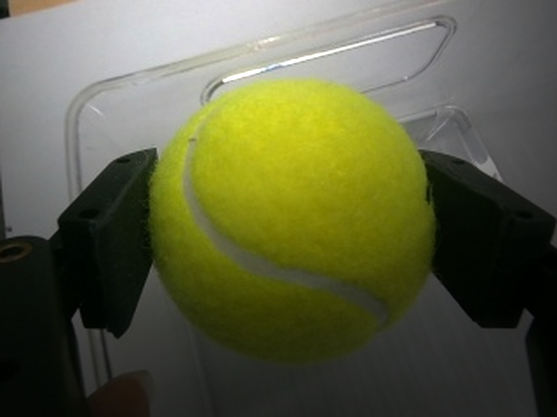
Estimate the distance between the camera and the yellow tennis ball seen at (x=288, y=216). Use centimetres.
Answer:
about 7.8 cm
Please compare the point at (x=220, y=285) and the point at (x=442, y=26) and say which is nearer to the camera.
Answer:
the point at (x=220, y=285)
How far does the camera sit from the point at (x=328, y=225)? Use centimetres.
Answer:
about 7.9 cm
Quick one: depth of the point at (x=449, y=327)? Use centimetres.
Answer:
about 15.3 cm
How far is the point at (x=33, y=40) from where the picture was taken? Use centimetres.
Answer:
about 20.3 cm
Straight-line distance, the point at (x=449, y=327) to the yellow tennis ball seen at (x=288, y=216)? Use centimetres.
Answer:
about 11.0 cm
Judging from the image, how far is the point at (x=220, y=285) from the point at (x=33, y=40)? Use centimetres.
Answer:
about 20.6 cm
